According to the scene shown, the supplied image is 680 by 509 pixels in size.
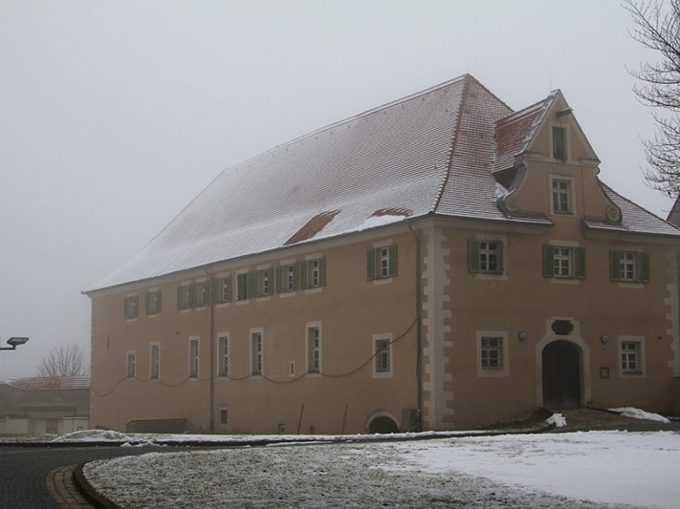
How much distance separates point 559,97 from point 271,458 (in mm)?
18748

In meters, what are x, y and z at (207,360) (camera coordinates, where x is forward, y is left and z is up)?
(40.76, 5.29, -4.23)

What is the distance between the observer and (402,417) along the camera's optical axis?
28.8 meters

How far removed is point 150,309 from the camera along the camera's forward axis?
45901 millimetres

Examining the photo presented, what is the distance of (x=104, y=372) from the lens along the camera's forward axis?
50412 mm

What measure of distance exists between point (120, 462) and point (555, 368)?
1740 cm

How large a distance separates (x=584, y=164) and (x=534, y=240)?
334 centimetres

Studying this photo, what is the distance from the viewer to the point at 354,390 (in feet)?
103

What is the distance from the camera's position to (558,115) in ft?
104

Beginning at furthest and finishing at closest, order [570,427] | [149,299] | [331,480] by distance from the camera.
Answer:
[149,299] > [570,427] > [331,480]

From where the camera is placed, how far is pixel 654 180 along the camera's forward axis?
60.8 feet

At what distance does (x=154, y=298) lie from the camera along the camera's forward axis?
45.7m

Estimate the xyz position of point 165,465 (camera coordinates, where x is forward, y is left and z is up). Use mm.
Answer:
(15506, 2635, -3200)

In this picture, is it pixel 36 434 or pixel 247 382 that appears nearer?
pixel 36 434

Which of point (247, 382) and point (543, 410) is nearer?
point (543, 410)

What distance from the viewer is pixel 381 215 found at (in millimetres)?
31283

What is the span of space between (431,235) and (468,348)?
3367mm

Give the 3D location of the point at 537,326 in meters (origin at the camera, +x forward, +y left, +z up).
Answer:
(30.25, -5.88, -2.13)

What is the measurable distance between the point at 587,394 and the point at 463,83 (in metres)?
12.0

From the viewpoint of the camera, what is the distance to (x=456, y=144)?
32.5 meters

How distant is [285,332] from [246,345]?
302cm

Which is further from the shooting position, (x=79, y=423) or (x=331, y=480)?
(x=79, y=423)

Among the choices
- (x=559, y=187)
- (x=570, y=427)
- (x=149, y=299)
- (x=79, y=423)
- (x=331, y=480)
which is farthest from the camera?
(x=79, y=423)
